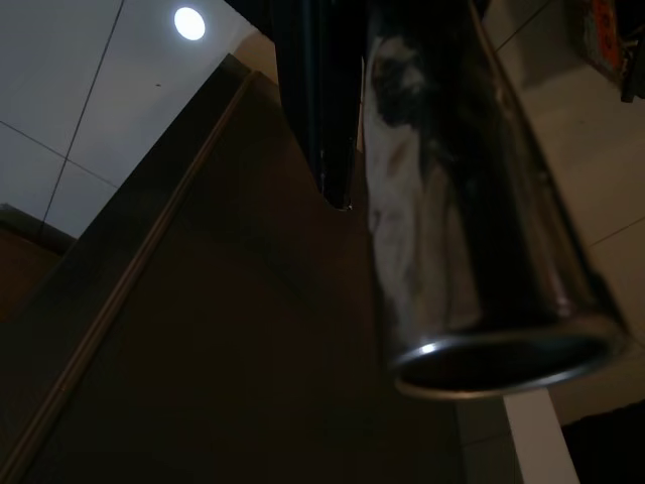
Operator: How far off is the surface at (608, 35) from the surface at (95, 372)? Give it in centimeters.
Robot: 72.2 centimeters
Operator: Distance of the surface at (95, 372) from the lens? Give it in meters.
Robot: 0.259 meters
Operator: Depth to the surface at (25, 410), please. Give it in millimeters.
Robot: 225 millimeters
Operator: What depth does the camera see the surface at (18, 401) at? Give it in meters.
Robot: 0.226 meters
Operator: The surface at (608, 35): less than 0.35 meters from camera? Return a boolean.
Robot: false
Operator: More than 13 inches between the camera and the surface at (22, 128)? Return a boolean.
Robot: true
